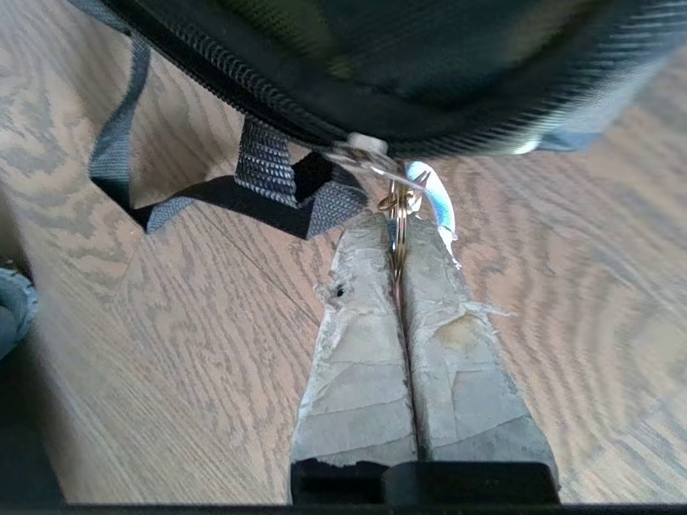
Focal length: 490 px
depth from camera for the spot at (250, 217) Answer: 31.1 centimetres.
Could you estimate how far the spot at (196, 137) is from the camera? Answer: 32.0 centimetres.
closest to cam between the spot at (1, 313) and the spot at (603, 362)? Answer: The spot at (603, 362).
Between the spot at (111, 364) and the spot at (287, 93), which is further from where the shot was taken? Answer: The spot at (111, 364).
Does the gap between the lens and the spot at (318, 205) exceed 10 centimetres? Answer yes or no. Answer: Yes.
distance the spot at (111, 364) and the spot at (318, 205) Answer: 26.7 centimetres.
